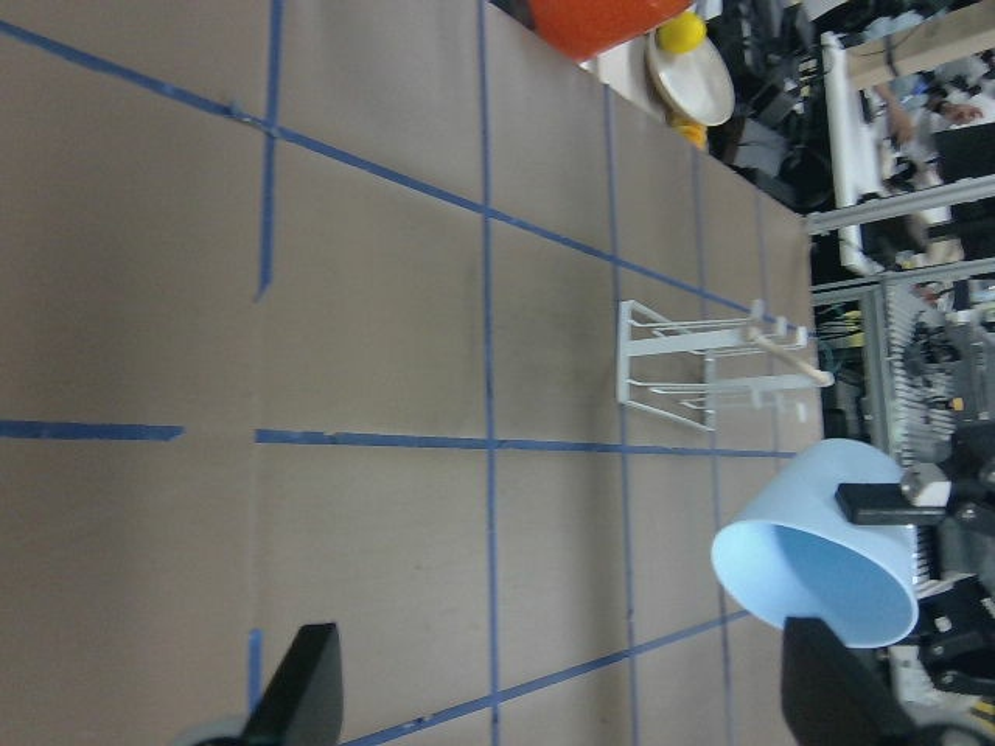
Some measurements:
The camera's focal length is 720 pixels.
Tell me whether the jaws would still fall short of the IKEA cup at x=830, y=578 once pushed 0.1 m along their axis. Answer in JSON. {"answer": true}
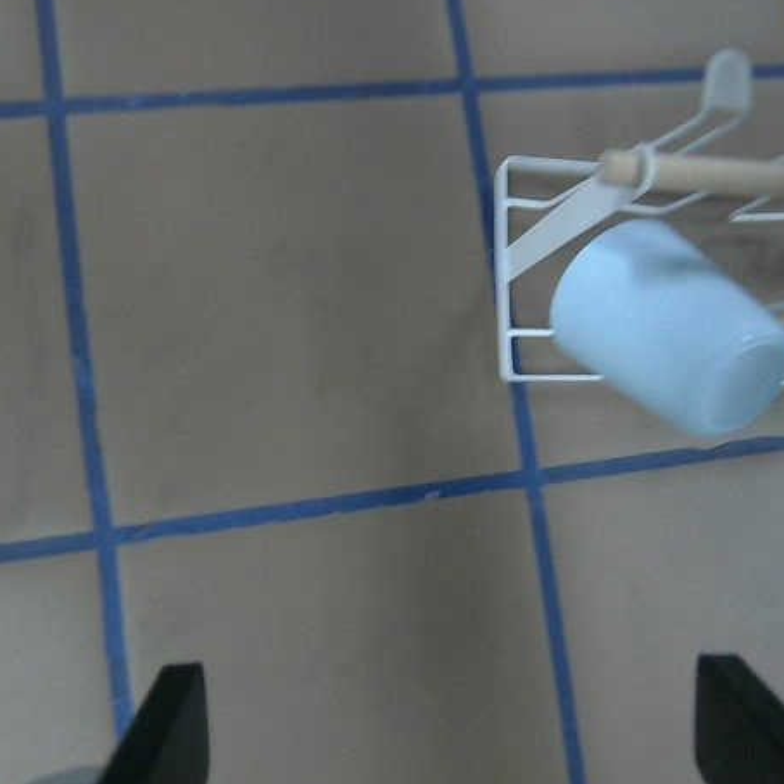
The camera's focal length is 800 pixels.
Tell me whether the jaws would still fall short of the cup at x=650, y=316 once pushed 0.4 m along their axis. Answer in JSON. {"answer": false}
